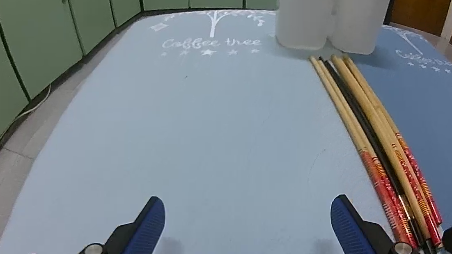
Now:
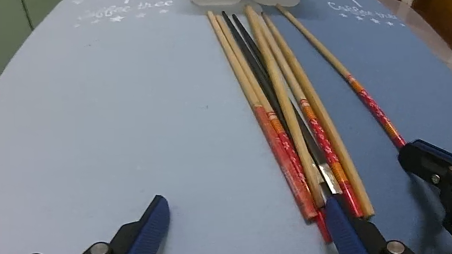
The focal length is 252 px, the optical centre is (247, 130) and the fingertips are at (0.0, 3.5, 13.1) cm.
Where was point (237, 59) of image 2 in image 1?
[343, 105]
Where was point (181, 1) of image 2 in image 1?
[269, 41]
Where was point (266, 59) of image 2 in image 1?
[365, 106]
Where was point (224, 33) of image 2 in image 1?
[328, 79]
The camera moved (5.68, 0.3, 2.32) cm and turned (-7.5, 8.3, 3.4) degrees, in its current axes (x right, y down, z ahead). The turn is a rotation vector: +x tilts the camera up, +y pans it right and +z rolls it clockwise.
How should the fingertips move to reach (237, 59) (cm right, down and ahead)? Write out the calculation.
Same point in image 1: (343, 105)
Lens distortion: small
Without the rotation = (343, 105) rotated by (7.5, -8.3, -3.4) degrees = (302, 68)
Parallax in x = 302 - 237 = 65 px
Pixels from centre = 302 - 247 = 55 px
Depth = (focal length · move right - pixels from centre · move ahead) / parallax = (252 · 5.68 - 55 · 2.32) / 65 = (1431.36 - 127.6) / 65 = 1303.76 / 65 = 20.1 cm
Right of the camera ≈ -0.8 cm
Down from the camera ≈ -5.8 cm
Offset = (right, down, depth) - fingertips = (-0.8, -5.8, 20.1) - (0.0, 3.5, 13.1) = (-0.8, -9.3, 7.0) cm
Between the fingers? no
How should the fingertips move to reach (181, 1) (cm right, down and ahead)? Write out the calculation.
Same point in image 1: (269, 41)
Lens distortion: too large to triangulate
Estimated depth ≈ 27.7 cm
Right of the camera ≈ -8.2 cm
Down from the camera ≈ -16.0 cm
Offset = (right, down, depth) - fingertips = (-8.2, -16.0, 27.7) - (0.0, 3.5, 13.1) = (-8.2, -19.5, 14.6) cm
Between the fingers? no
